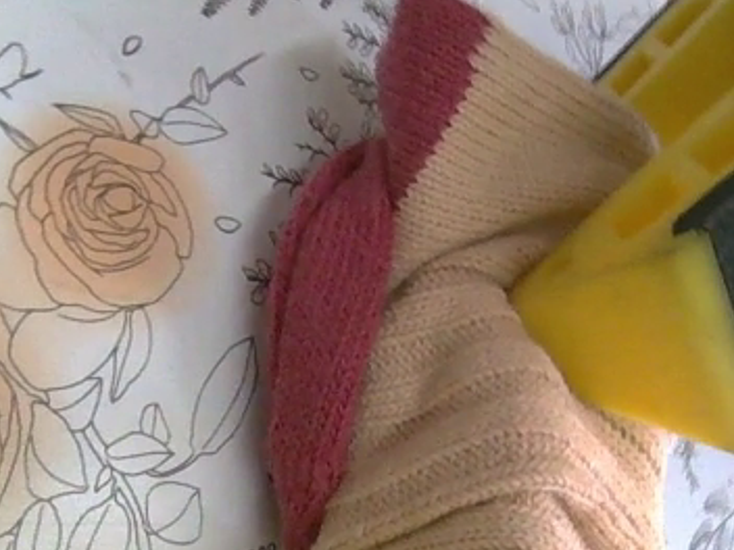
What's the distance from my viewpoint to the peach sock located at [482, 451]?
10.3 cm
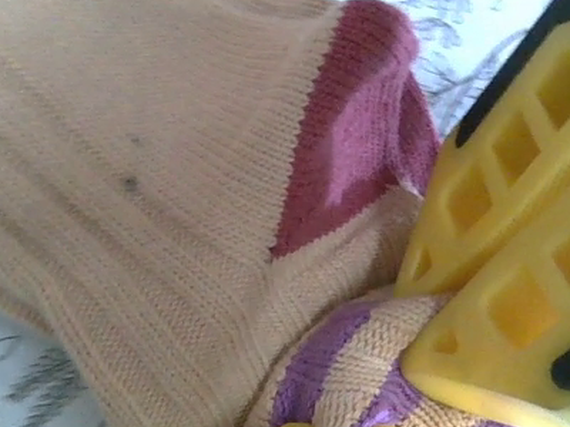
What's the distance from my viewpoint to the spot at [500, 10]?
17.2 cm
